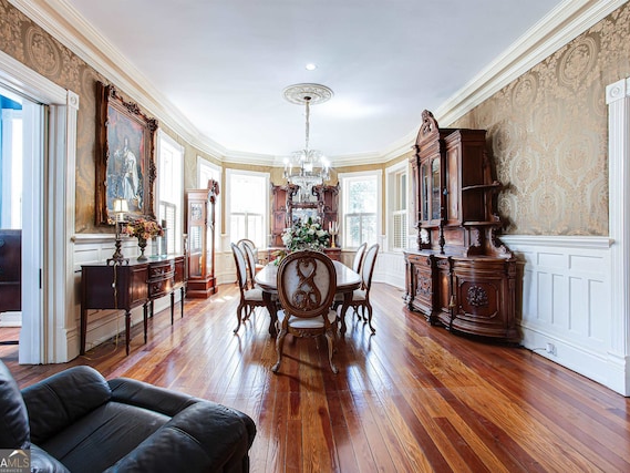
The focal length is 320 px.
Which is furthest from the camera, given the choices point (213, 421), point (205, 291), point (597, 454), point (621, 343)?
point (205, 291)

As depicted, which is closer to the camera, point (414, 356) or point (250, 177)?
point (414, 356)

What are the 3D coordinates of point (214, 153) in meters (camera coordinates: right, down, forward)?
(-2.13, -1.75, 6.82)

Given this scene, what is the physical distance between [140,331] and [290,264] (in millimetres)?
2340

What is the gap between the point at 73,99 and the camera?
2.91 meters

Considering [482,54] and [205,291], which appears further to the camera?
[205,291]

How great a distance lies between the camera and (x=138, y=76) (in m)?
3.79

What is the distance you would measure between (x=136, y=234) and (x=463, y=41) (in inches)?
150

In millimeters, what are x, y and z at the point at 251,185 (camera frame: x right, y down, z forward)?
(-1506, -1213, 7696)

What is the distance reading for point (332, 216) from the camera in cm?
760

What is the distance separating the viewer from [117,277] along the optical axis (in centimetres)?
299

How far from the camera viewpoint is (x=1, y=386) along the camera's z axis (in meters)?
0.78

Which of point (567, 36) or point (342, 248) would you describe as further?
point (342, 248)

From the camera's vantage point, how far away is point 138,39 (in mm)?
3081

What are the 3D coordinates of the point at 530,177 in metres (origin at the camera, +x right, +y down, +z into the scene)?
(2.15, -0.58, 3.22)

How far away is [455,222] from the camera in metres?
3.81

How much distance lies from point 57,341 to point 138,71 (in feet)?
9.72

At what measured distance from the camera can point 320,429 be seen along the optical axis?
6.16ft

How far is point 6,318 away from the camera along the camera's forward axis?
378cm

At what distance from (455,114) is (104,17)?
422 centimetres

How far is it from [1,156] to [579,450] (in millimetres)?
5920

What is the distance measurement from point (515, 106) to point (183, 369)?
4142 millimetres

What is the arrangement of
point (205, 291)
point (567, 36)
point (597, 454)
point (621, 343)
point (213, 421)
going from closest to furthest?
1. point (213, 421)
2. point (597, 454)
3. point (621, 343)
4. point (567, 36)
5. point (205, 291)
